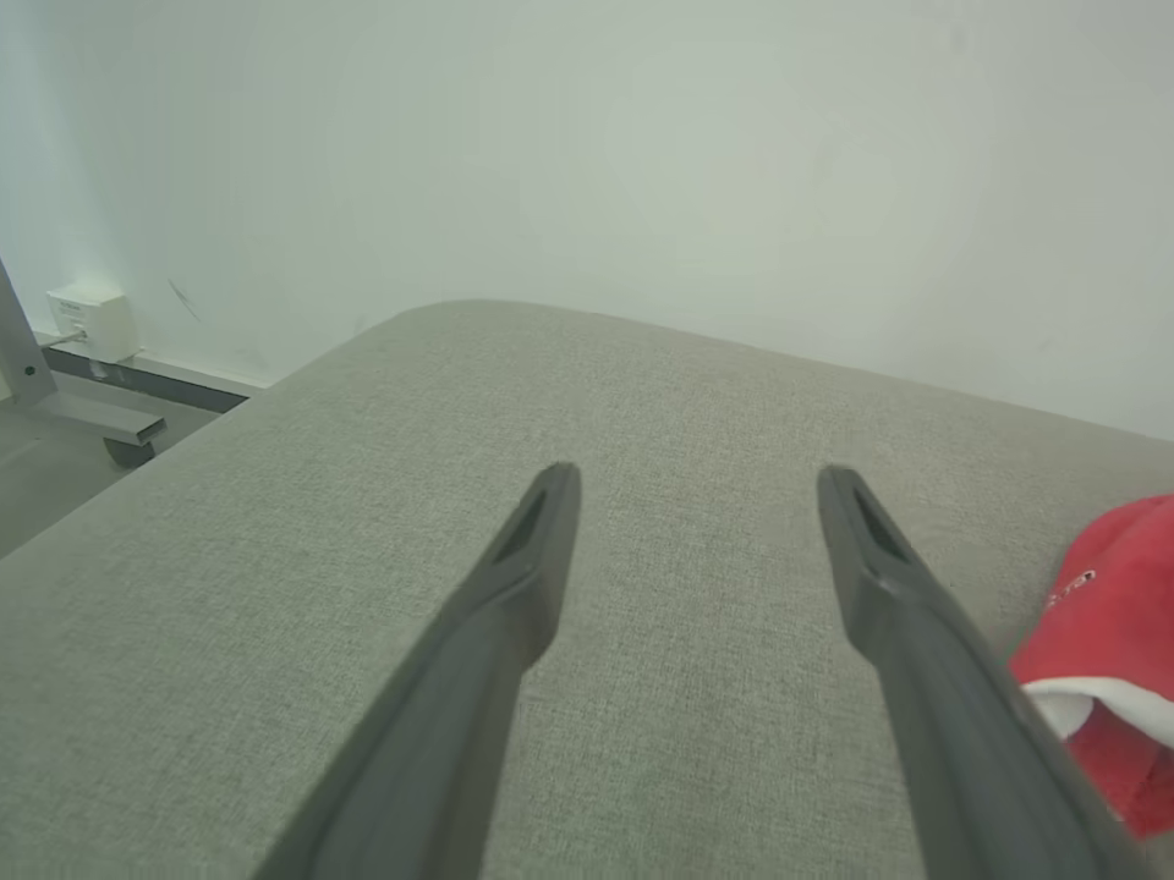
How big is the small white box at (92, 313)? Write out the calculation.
Physical size ≈ 12.4 cm
Edge pixels: (81, 280), (110, 362)
Size in pixels = √((110 - 81)² + (362 - 280)²) = 87 px
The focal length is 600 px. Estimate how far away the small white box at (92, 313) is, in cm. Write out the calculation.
Depth = focal length × physical size / size in pixels = 600 × 12.4 / 87 = 85.5 cm
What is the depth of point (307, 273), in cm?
73.0
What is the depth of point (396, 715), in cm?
6.3
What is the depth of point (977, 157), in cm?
53.6
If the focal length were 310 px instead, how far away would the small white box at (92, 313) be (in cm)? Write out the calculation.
Depth = focal length × physical size / size in pixels = 310 × 12.4 / 87 = 44.2 cm
